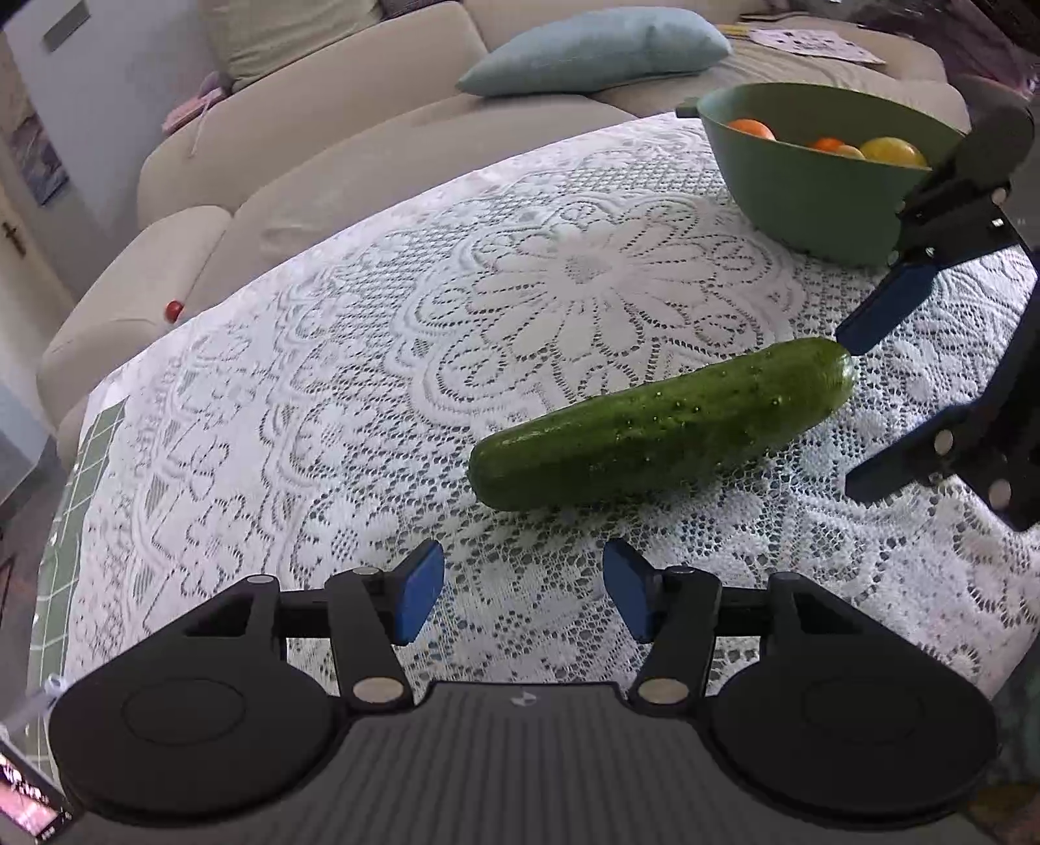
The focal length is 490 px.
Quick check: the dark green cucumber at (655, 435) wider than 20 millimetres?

yes

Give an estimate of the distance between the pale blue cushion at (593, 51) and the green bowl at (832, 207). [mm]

621 millimetres

